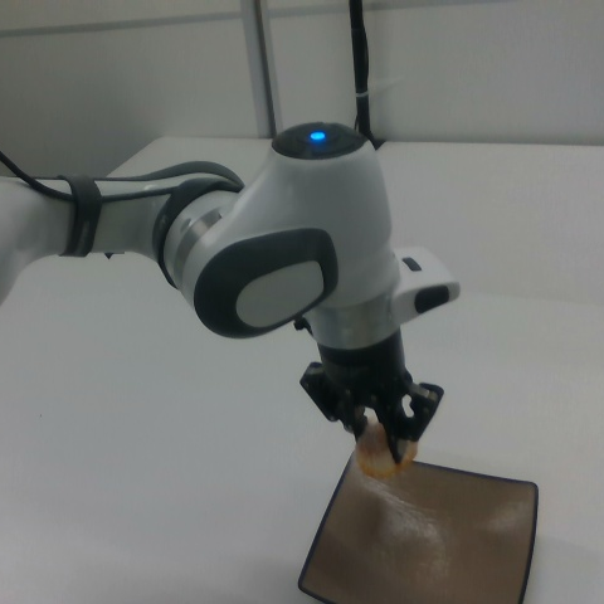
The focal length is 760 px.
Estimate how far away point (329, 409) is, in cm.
75.7
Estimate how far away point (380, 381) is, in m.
0.669
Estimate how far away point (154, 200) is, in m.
0.628
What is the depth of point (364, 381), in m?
0.668
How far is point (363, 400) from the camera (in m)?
0.722
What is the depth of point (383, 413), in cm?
71.0
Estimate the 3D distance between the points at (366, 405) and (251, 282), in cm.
24.6
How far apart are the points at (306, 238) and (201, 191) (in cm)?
10.3
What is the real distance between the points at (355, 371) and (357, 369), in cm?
0.4
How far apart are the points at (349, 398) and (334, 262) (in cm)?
19.2
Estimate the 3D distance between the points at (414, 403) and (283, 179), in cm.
27.0
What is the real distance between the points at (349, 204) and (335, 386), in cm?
23.3
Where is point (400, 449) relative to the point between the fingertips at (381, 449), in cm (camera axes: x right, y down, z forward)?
1.2, -0.5, -2.8
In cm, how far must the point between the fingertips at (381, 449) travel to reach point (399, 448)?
3.1
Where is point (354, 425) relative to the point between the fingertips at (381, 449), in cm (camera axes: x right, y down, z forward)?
-3.3, -2.8, -2.4
